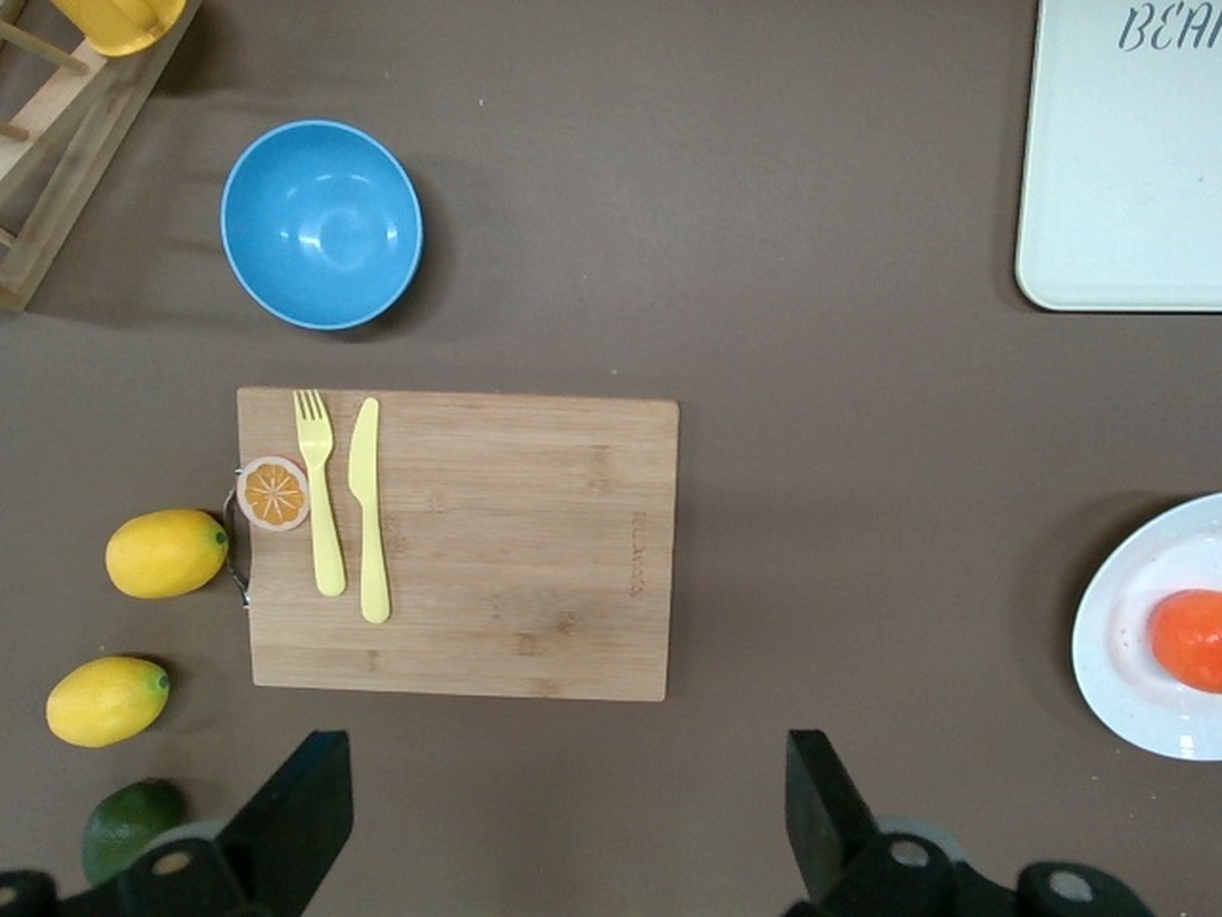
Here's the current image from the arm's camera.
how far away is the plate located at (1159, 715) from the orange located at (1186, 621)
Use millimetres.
88
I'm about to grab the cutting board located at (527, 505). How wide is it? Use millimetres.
321
